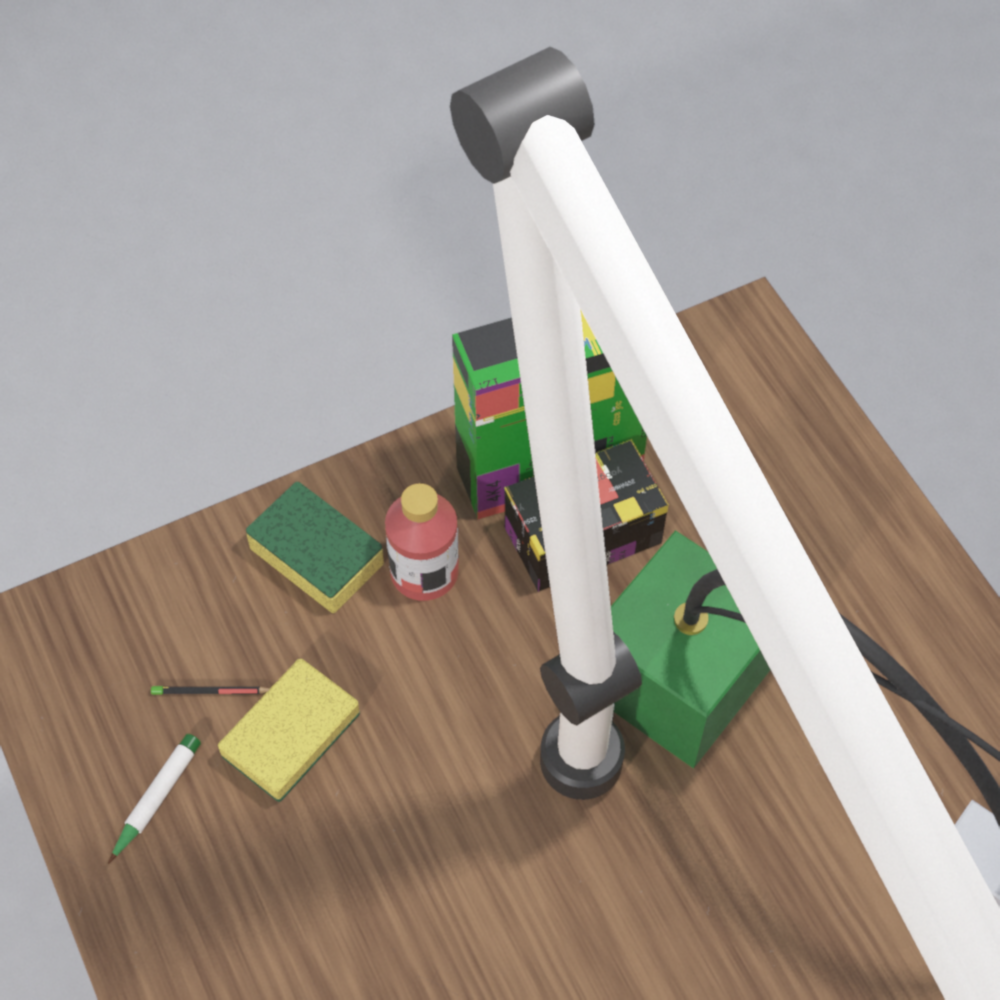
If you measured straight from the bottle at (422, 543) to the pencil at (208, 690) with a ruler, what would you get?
about 0.7 feet
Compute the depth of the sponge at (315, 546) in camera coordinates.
about 5.0 feet
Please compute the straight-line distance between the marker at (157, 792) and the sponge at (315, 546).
about 0.8 feet
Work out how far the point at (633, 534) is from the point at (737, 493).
about 2.3 feet
